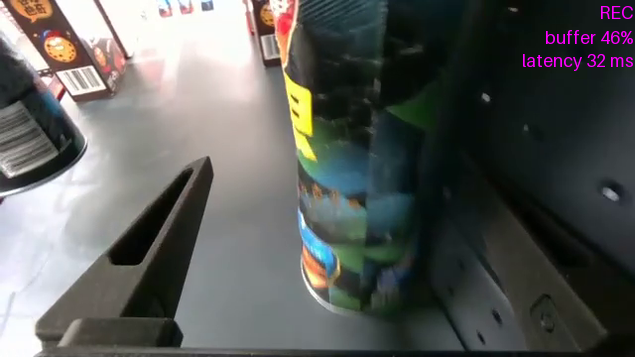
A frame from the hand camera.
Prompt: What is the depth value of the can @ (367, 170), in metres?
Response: 0.109

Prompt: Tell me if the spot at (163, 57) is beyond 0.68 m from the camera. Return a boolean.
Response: False

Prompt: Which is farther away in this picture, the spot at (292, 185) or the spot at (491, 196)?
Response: spot at (292, 185)

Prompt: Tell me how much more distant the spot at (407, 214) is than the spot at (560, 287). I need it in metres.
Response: 0.056

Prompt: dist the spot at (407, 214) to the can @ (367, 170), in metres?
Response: 0.033

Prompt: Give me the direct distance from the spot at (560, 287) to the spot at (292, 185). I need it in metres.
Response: 0.212

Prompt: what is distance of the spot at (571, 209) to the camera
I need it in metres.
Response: 0.085

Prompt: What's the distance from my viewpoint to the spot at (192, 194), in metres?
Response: 0.103

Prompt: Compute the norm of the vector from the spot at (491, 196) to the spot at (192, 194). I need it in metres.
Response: 0.094

